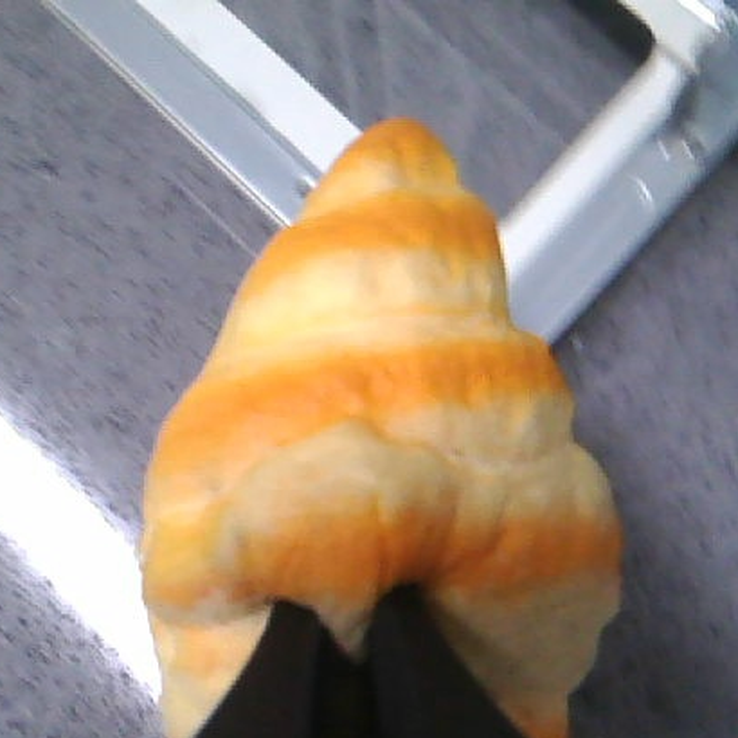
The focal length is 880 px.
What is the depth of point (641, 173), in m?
0.288
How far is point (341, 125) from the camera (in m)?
0.299
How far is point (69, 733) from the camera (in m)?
0.276
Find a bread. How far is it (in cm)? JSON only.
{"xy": [368, 440], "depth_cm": 10.6}
